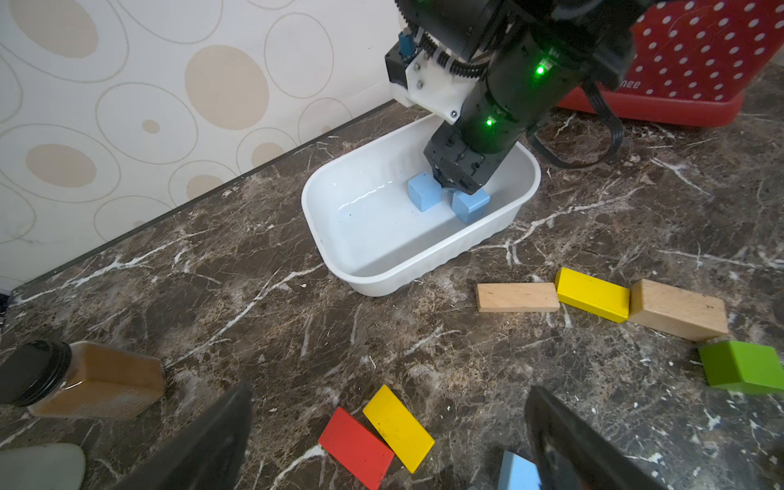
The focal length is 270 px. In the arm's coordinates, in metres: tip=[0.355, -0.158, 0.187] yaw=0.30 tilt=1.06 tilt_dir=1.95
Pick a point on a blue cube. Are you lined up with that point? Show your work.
Blue cube: at (423, 186)
Spot straight below the gripper: (416, 422)
Offset right in the picture ≈ 0.023 m
Offset up in the picture ≈ 0.234 m
Picture right, in the arm's axes = (cos(yaw), sin(yaw)) = (cos(0.30), sin(0.30)) = (0.955, 0.296)
Picture up, in the arm's axes = (-sin(yaw), cos(yaw)) = (-0.296, 0.955)
Move = offset right × picture right + offset up × picture up = 0.023 × (0.955, 0.296) + 0.234 × (-0.296, 0.955) = (-0.047, 0.230) m
New position = tip + move = (0.355, -0.158) + (-0.047, 0.230) = (0.308, 0.072) m
Distance to move = √((-0.047)² + 0.230²) = 0.235 m
Lined up (within 0.02 m)? 0.235 ≥ 0.02, so no
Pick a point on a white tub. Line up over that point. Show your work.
White tub: at (382, 242)
Spot straight below the gripper: (416, 422)
Offset right in the picture ≈ -0.032 m
Offset up in the picture ≈ 0.178 m
Picture right, in the arm's axes = (cos(yaw), sin(yaw)) = (cos(0.30), sin(0.30)) = (0.955, 0.296)
Picture up, in the arm's axes = (-sin(yaw), cos(yaw)) = (-0.296, 0.955)
Move = offset right × picture right + offset up × picture up = -0.032 × (0.955, 0.296) + 0.178 × (-0.296, 0.955) = (-0.083, 0.161) m
New position = tip + move = (0.355, -0.158) + (-0.083, 0.161) = (0.272, 0.003) m
Distance to move = √((-0.083)² + 0.161²) = 0.181 m
Lined up before moving (within 0.02 m)? 0.181 ≥ 0.02, so no
